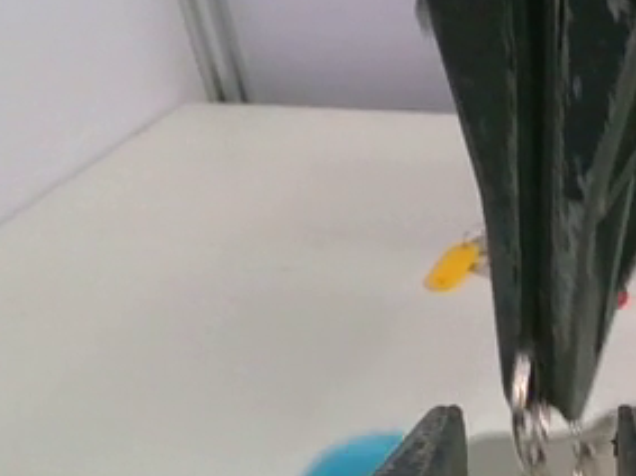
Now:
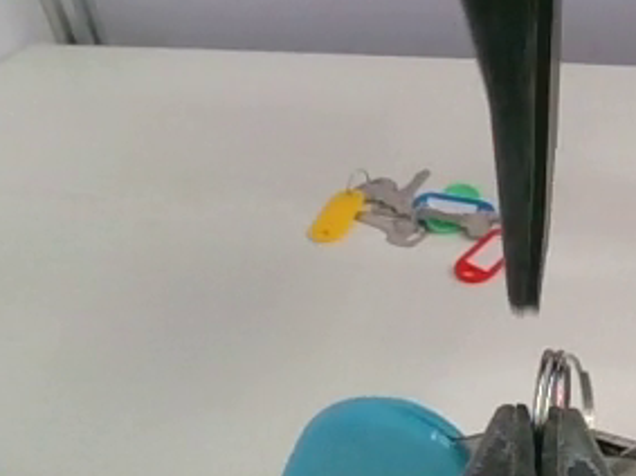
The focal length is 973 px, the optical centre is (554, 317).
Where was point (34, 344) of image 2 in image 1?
[172, 373]
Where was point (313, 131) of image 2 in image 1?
[434, 186]
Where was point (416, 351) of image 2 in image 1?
hidden
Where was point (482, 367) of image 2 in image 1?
hidden
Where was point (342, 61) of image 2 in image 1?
hidden
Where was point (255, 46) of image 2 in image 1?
[385, 105]
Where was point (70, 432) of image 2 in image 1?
[199, 454]
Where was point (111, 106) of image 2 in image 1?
[252, 159]
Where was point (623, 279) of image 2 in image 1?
out of view
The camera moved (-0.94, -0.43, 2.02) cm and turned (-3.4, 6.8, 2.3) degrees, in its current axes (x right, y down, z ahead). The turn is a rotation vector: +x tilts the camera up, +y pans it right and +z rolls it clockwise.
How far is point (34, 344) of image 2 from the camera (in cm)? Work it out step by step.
Same point in image 1: (172, 373)
Lens distortion: small
With the camera's turn undone = (172, 373) rotated by (3.4, -6.8, -2.3) degrees = (34, 335)
Disparity in y = 335 - 344 = -9 px, too small to triangulate
Depth by eye ≈ 49.5 cm
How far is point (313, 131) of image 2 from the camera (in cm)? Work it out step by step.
Same point in image 1: (434, 186)
Lens distortion: small
With the camera's turn undone = (434, 186) rotated by (3.4, -6.8, -2.3) degrees = (306, 130)
Disparity in x = 306 - 313 = -7 px, too small to triangulate
Depth by eye ≈ 66.3 cm
